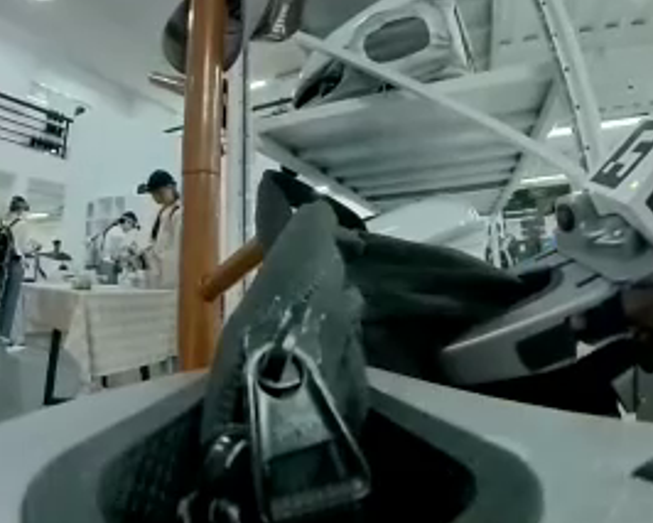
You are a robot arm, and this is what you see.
How far does pixel x=204, y=340 lie from the point of view of this shot in inches?
=> 10.4 inches
How far away from the viewer does the metal buckle at x=290, y=426 sit in inches? Don't guess: give "None" if it isn't shown.
=> 3.3 inches
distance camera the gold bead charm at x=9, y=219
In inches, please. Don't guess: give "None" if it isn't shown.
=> None
how much deeper in the frame is pixel x=23, y=354 than pixel x=497, y=106
In inches, please.
=> 78.5 inches
